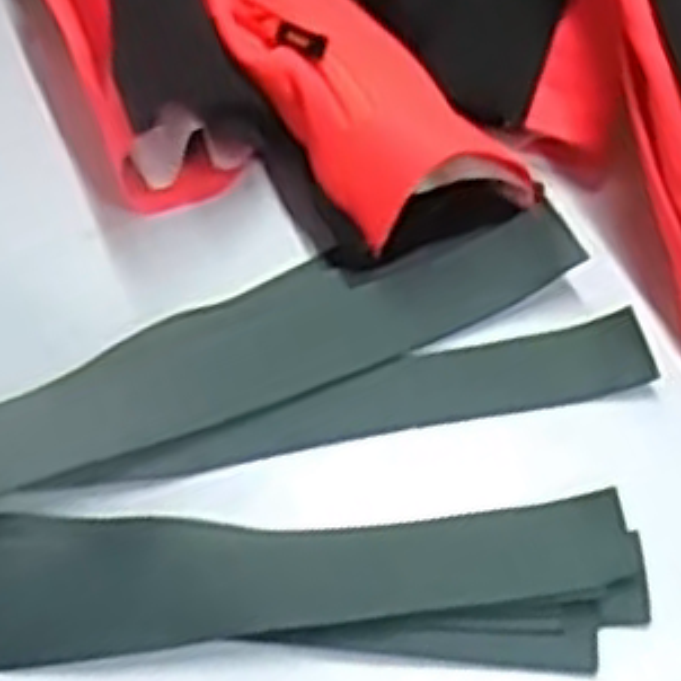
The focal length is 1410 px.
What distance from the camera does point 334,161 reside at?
0.616 m

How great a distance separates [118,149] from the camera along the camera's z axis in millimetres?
643

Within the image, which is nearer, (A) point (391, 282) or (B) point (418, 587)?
(B) point (418, 587)

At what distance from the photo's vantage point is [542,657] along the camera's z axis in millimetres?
511

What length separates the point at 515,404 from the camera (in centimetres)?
59.0

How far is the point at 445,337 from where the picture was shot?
2.005 ft

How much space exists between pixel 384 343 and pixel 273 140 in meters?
0.121

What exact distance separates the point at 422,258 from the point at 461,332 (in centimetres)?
4.2

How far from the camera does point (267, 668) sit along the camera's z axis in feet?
1.661

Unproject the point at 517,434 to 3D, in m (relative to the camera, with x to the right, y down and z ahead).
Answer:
(0.073, 0.038, 0.579)

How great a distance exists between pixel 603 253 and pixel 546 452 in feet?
0.361

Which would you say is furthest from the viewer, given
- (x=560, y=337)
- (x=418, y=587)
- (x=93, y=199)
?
(x=93, y=199)

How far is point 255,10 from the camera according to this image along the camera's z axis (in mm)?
685

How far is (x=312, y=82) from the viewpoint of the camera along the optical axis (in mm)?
626

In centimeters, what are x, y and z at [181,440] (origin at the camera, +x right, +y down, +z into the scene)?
(-6.6, 4.1, 58.2)

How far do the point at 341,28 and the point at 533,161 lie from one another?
0.361 feet

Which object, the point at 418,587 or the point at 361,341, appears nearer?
the point at 418,587

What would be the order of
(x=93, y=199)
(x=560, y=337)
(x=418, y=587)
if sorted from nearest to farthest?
(x=418, y=587)
(x=560, y=337)
(x=93, y=199)

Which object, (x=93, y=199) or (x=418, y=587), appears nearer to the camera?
(x=418, y=587)

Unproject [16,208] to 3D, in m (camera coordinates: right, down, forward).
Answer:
(-0.154, -0.063, 0.668)

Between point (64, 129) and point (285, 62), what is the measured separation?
0.134 m

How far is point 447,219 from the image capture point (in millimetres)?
643

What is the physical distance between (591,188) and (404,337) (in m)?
0.131
